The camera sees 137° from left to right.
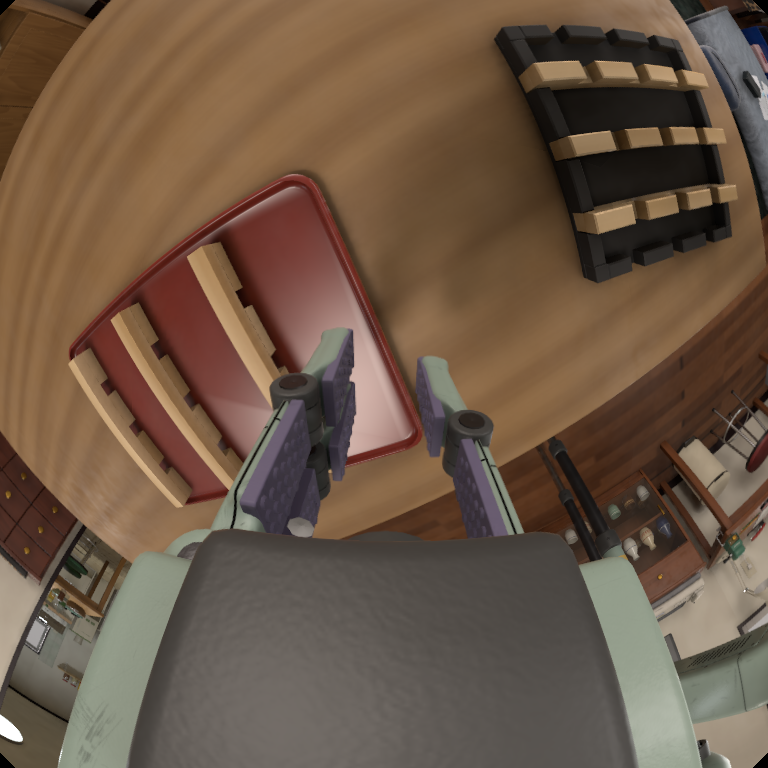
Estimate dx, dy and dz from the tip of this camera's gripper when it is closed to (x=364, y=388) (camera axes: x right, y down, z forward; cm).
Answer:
(-1.4, -0.1, 8.2)

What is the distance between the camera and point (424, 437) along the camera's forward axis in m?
0.240

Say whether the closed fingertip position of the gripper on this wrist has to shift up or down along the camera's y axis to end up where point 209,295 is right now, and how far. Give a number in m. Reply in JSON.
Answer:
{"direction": "up", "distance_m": 0.054}

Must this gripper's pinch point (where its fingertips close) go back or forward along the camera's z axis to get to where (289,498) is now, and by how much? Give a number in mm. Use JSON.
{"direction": "back", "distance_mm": 59}

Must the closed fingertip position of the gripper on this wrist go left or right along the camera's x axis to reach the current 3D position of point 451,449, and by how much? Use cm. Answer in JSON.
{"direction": "right", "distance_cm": 2.1}

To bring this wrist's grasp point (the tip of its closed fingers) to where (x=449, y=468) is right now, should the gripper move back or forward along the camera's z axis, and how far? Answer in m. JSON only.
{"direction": "back", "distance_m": 0.030}

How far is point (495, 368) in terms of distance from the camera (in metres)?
0.212

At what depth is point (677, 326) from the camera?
0.191m

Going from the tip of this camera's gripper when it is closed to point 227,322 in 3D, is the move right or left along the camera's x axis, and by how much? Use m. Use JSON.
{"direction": "left", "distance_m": 0.090}

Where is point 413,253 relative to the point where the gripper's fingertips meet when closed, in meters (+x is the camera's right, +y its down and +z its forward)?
(0.017, -0.080, 0.043)

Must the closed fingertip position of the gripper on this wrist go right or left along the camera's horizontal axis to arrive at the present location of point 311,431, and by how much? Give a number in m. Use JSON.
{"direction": "left", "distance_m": 0.022}

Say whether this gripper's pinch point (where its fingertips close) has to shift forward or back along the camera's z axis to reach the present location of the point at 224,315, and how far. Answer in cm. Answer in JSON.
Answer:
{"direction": "forward", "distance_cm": 3.2}

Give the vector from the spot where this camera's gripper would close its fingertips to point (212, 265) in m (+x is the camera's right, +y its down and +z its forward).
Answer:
(-0.095, -0.069, 0.019)

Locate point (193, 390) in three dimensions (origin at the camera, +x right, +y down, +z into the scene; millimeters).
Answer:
(-146, 5, 216)

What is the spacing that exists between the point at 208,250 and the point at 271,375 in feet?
0.274

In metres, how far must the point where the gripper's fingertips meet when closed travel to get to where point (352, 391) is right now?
0.020

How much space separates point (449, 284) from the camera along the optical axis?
185 millimetres

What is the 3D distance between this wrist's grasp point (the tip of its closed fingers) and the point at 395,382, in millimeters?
80
